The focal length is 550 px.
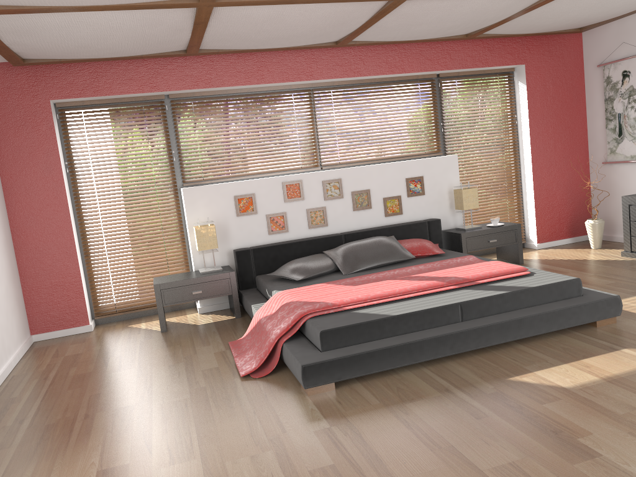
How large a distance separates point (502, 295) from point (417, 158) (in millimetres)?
2874

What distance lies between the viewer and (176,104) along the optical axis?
5304 mm

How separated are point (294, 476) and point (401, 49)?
463cm

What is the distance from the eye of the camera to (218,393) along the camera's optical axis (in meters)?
3.25

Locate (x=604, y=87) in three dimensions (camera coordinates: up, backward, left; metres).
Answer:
(1.68, -6.13, -3.18)

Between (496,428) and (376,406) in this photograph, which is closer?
(496,428)

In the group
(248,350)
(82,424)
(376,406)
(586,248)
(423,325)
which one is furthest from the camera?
(586,248)

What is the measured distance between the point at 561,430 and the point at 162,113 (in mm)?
4343

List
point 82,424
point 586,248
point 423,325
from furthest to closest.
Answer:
point 586,248
point 423,325
point 82,424

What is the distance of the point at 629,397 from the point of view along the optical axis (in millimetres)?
2606

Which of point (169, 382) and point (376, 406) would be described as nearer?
point (376, 406)

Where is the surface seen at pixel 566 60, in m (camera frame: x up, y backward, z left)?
(2.04, -6.30, -2.84)

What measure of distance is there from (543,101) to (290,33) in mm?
3358

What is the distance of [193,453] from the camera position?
2.57 meters

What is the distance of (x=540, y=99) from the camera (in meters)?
6.25

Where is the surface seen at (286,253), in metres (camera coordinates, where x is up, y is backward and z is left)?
(-0.15, -5.26, 0.31)

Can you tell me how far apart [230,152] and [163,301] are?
1.69 metres

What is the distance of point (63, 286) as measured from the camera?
16.4ft

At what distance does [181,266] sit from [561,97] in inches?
183

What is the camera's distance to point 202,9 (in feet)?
11.9

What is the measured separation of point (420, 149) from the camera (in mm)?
6088

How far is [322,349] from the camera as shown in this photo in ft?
10.5

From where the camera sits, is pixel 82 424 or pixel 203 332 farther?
pixel 203 332
